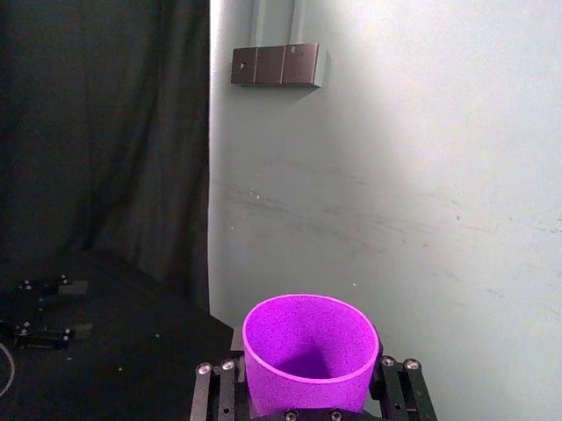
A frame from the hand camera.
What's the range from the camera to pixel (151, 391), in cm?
Looks like 47.3 cm.
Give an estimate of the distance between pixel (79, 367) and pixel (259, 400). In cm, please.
It comes to 49.1 cm.
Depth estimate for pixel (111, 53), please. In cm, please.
That's 81.2 cm.
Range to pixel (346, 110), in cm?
77.4 cm or so.
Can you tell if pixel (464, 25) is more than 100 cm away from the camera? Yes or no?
No
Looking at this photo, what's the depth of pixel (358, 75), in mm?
That's 748 mm.
